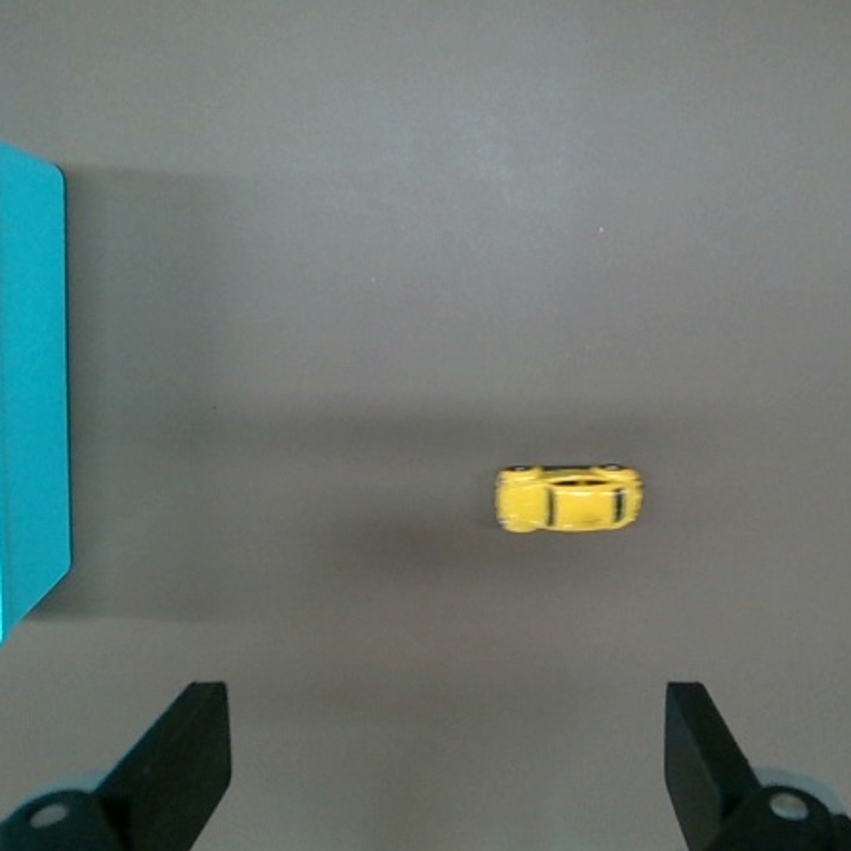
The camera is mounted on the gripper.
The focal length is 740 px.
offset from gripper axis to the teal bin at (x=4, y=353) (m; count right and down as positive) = [-0.285, -0.074]
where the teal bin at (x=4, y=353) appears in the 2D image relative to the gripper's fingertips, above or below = above
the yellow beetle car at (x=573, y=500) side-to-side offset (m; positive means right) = 0.063
